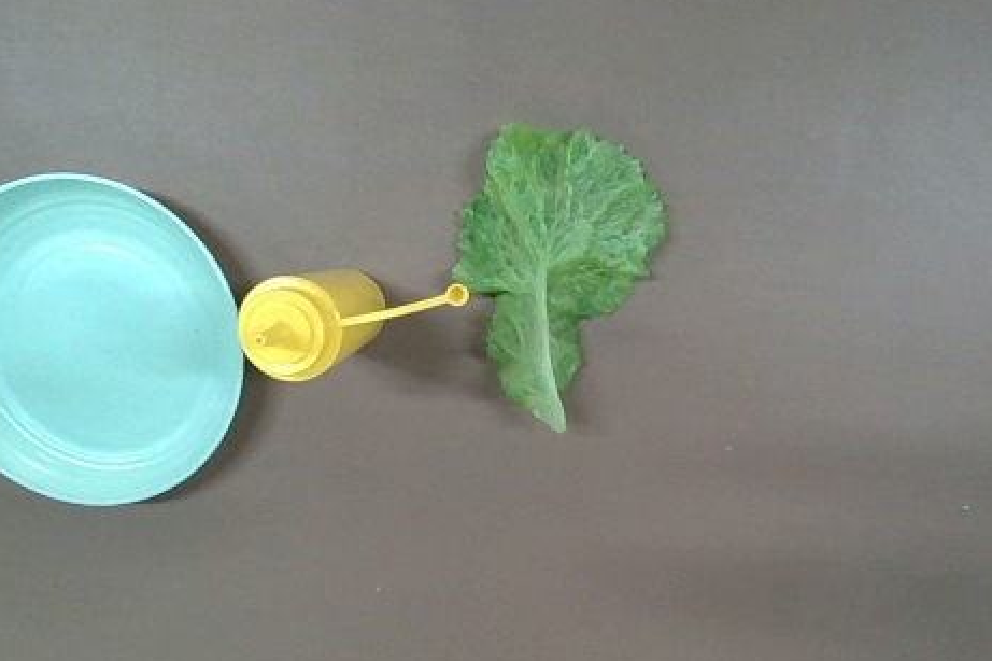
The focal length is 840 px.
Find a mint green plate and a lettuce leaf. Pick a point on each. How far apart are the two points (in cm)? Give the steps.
Mint green plate: at (78, 319), depth ≈ 51.1 cm
Lettuce leaf: at (562, 227), depth ≈ 47.7 cm
Gap in the image plane ≈ 30.0 cm
Depth gap = 51.1 - 47.7 = 3.4 cm
Straight-line distance = √(gap in the image plane² + depth gap²) = √(30.0² + 3.4²) = 30.2 cm
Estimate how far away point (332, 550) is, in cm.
54.5
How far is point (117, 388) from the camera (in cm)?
52.0
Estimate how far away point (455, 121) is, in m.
0.484
